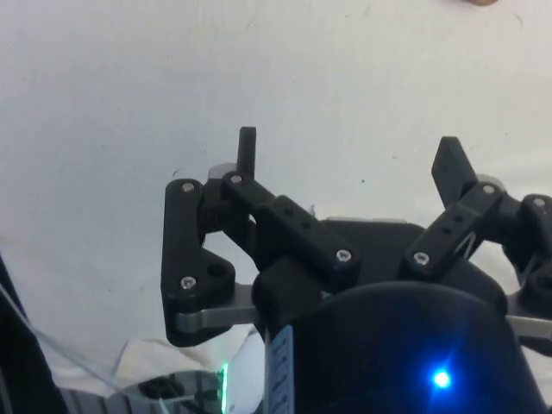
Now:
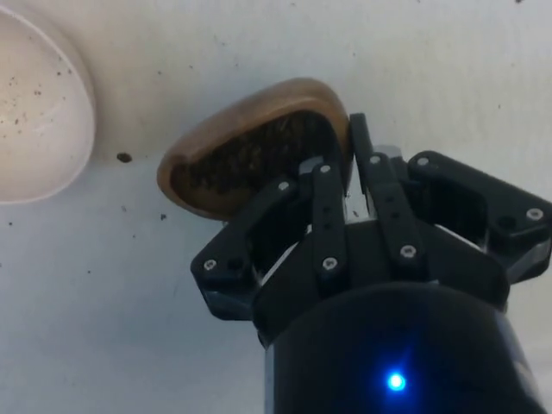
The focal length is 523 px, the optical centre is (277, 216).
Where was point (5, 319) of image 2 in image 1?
[73, 18]
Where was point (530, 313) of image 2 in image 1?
[538, 122]
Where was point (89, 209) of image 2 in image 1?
out of view
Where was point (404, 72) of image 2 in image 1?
out of view
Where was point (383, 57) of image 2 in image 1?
out of view
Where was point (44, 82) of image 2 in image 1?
out of view
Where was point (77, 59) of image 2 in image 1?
out of view
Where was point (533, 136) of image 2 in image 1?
out of view
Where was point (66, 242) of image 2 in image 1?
out of view
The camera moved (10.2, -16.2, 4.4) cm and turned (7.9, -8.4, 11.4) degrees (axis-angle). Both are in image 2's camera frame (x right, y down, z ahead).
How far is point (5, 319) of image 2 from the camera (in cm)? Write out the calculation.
Match in image 1: (73, 18)
Lens distortion: small
With the camera's turn undone = (73, 18) rotated by (-7.9, 8.4, -11.4) degrees = (137, 136)
Disparity in y = 136 - 319 = -183 px
Pixels from centre = 136 - 216 = -80 px
Depth = (focal length * move down - pixels from centre * move ahead) / disparity = (523 * (-16.2) - (-80) * 4.4) / (-183) = (-8472.6 - (-352)) / (-183) = -8120.6 / (-183) = 44.4 cm
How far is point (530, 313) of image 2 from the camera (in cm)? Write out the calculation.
Match in image 1: (538, 122)
Lens distortion: small
With the camera's turn undone = (538, 122) rotated by (-7.9, 8.4, -11.4) degrees = (615, 129)
Disparity in y = 129 - 313 = -184 px
Pixels from centre = 129 - 216 = -87 px
Depth = (focal length * move down - pixels from centre * move ahead) / disparity = (523 * (-16.2) - (-87) * 4.4) / (-184) = (-8472.6 - (-382.8)) / (-184) = -8089.8 / (-184) = 44.0 cm
